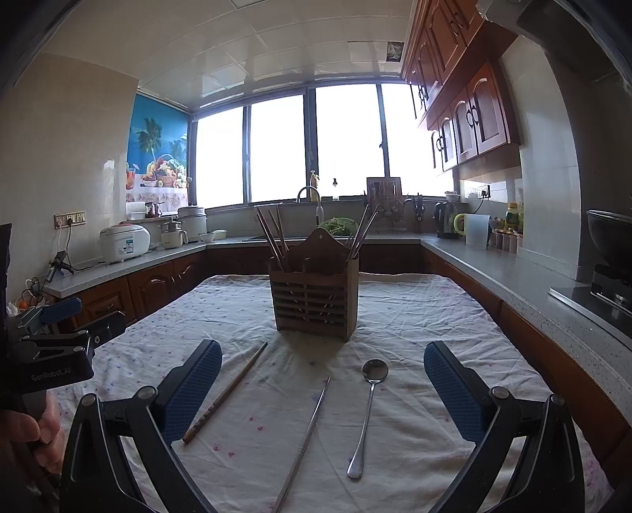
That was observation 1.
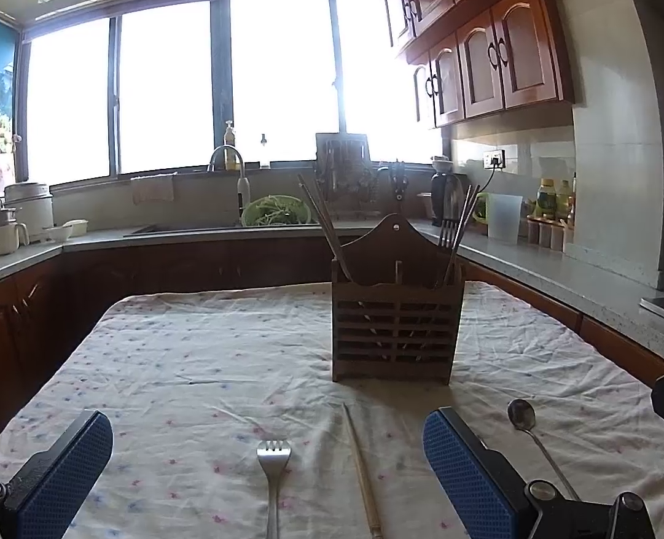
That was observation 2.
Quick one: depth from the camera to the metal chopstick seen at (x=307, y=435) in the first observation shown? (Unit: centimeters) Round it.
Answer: 21
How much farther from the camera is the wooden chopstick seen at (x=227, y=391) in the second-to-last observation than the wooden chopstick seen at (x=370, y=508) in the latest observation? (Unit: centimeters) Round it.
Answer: 4
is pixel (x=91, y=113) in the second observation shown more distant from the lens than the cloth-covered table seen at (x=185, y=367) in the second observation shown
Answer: Yes
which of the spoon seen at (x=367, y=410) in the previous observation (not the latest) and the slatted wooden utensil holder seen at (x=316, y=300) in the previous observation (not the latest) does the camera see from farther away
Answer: slatted wooden utensil holder
